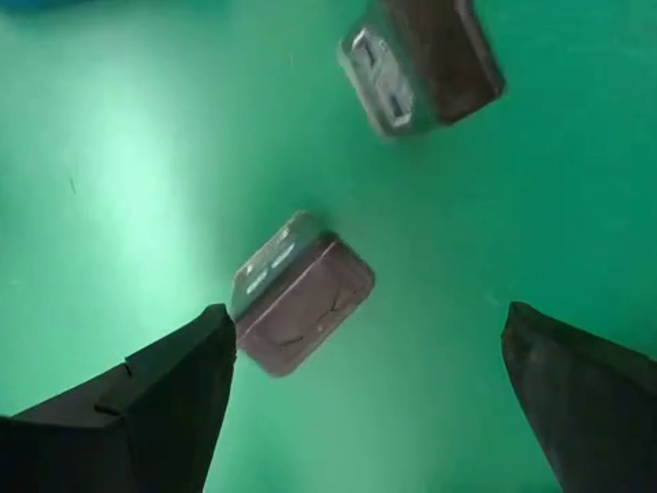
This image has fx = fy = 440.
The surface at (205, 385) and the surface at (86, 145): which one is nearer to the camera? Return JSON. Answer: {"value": "surface at (205, 385)"}
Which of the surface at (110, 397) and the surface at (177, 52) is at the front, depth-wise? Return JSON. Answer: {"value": "surface at (110, 397)"}
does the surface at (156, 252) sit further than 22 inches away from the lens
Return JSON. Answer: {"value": false}
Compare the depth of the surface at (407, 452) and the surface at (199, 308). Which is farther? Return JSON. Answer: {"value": "surface at (407, 452)"}
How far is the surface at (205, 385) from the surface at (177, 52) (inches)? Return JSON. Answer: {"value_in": 7.6}
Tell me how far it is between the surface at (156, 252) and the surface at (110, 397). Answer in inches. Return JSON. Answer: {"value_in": 7.3}
